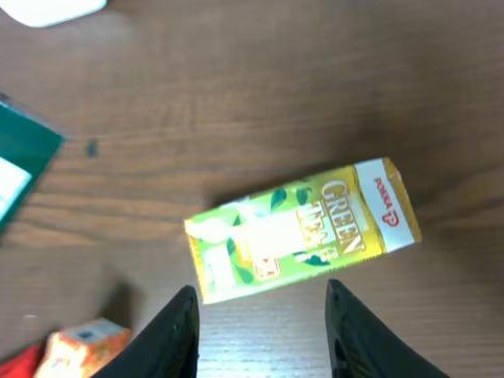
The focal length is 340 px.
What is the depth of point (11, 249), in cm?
26.9
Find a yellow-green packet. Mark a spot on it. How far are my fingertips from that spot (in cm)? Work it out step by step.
Where the fingertips would meet: at (253, 312), depth: about 9.5 cm
Yellow-green packet: at (321, 224), depth: about 19.5 cm
Forward = object depth - fingertip depth = 19.5 - 9.5 = 10.0 cm
Right of the fingertips: about 3.9 cm
Down from the fingertips: about -1.4 cm
Total distance = sqrt(forward^2 + right^2 + down^2) = sqrt(10.0^2 + 3.9^2 + (-1.4)^2) = 10.8 cm
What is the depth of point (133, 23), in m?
0.292
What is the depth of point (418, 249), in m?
0.227
